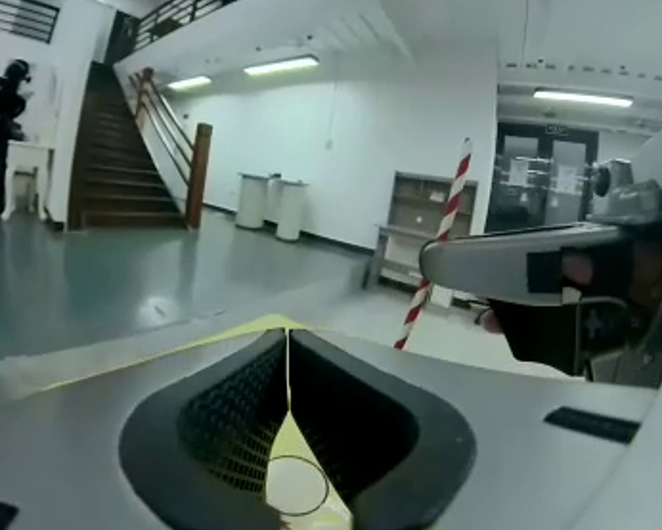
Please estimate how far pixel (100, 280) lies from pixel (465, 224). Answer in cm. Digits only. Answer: 316.8
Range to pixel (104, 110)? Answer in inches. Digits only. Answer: 128.1
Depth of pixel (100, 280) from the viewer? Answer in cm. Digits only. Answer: 149.4
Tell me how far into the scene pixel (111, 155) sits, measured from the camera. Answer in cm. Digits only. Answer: 290.2
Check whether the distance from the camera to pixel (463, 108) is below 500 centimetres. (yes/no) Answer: yes
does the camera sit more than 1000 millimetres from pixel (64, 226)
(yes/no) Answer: yes
